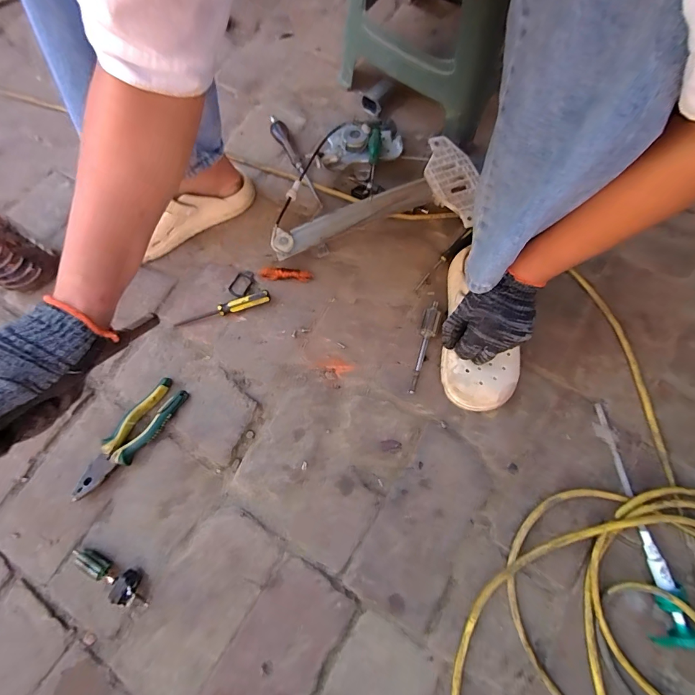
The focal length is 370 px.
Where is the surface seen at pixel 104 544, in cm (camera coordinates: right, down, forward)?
(-32.9, 26.7, 49.5)

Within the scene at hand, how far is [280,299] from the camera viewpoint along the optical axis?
1.950 ft

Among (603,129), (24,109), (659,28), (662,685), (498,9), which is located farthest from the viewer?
(24,109)

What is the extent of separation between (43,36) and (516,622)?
778mm

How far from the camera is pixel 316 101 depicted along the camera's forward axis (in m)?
0.726

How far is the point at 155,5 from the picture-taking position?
0.785 feet

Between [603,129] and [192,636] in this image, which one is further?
[192,636]

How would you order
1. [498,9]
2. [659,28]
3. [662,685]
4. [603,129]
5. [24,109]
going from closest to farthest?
[659,28]
[603,129]
[662,685]
[498,9]
[24,109]

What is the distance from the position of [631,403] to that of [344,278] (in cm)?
46.2

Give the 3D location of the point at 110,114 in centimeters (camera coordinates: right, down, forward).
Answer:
(-17.6, -17.4, 27.3)

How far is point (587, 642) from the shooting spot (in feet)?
1.431

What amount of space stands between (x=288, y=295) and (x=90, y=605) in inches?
19.48

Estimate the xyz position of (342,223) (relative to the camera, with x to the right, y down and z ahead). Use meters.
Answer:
(-0.008, -0.200, 0.592)

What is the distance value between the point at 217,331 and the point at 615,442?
602mm

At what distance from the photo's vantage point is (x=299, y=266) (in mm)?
606

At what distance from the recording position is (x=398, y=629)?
1.468 ft

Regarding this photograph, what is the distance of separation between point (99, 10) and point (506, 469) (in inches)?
23.71

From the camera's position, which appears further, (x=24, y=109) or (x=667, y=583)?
(x=24, y=109)

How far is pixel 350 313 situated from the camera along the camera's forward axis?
57.9 cm

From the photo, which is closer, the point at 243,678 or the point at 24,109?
the point at 243,678

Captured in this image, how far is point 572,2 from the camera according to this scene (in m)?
0.230

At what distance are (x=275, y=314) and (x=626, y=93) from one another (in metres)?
0.472

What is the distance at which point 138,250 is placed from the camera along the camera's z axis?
0.314 meters
